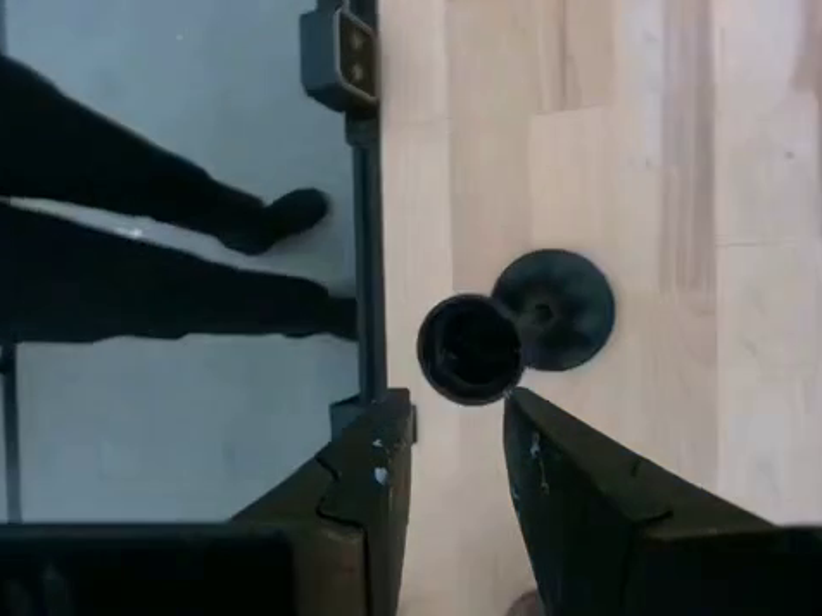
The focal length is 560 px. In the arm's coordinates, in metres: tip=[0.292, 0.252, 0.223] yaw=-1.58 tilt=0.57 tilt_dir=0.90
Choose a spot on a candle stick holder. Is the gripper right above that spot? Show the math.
Candle stick holder: at (510, 337)
Spot straight below the gripper: (596, 342)
Gap right in the image ≈ -0.004 m
Gap up in the image ≈ 0.011 m
Image right, in the arm's axes = (cos(yaw), sin(yaw)) = (cos(-1.58), sin(-1.58)) = (-0.009, -1.000)
Image up, in the arm's axes = (-sin(yaw), cos(yaw)) = (1.000, -0.009)
Move = gap right * image right + gap up * image up = -0.004 * (-0.009, -1.000) + 0.011 * (1.000, -0.009) = (0.011, 0.004) m
Goal = tip + move = (0.292, 0.252) + (0.011, 0.004) = (0.303, 0.256) m
Length of the move = sqrt(0.011^2 + 0.004^2) = 0.012 m
Lined up (within 0.02 m)? 0.012 < 0.02, so yes
